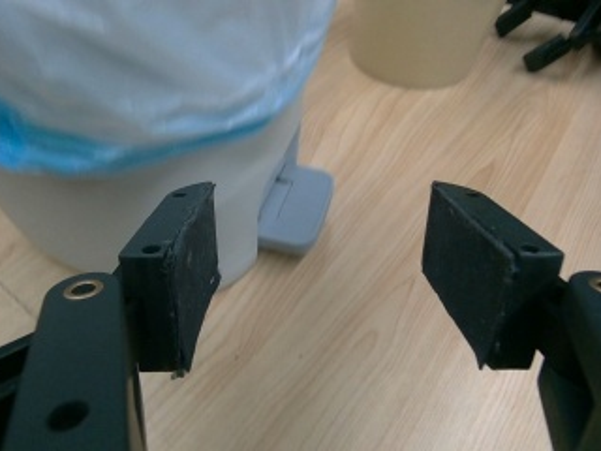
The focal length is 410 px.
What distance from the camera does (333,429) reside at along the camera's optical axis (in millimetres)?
215

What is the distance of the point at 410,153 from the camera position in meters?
0.354

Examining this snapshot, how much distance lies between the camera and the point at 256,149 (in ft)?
0.623

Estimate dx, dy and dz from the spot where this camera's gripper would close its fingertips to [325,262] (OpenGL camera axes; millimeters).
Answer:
(14, -30, -173)

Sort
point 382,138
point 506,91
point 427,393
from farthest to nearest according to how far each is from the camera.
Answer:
1. point 506,91
2. point 382,138
3. point 427,393

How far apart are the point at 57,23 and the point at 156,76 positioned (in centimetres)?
2.8

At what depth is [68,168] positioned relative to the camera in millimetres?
132

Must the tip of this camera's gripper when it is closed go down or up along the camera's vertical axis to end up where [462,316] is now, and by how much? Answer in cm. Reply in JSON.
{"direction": "down", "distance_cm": 2.6}

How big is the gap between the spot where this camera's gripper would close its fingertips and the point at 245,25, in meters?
0.072

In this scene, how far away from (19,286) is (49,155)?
0.573ft

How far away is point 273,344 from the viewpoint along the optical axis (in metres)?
0.242

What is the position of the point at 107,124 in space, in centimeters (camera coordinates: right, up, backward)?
(-6.0, 3.1, -12.5)

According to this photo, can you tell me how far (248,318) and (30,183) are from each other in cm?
13.8

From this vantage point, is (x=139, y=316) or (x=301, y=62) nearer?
(x=139, y=316)

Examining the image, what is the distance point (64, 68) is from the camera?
0.109m

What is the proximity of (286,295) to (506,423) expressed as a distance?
142 millimetres

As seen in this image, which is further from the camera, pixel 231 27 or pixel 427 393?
pixel 427 393

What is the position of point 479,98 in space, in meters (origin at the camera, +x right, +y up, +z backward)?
(0.181, 0.128, -0.412)

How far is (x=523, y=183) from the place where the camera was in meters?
0.338

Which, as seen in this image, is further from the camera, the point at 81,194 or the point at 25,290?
the point at 25,290

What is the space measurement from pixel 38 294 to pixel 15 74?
0.630 feet

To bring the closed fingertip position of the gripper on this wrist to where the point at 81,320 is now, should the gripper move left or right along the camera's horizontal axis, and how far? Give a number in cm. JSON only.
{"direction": "left", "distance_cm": 3.8}

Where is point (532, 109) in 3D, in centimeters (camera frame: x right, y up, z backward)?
(22.9, 11.4, -40.3)

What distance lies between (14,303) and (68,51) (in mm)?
210

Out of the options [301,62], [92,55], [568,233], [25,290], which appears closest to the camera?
[92,55]

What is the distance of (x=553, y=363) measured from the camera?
0.248 feet

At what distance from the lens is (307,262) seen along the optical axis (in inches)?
11.02
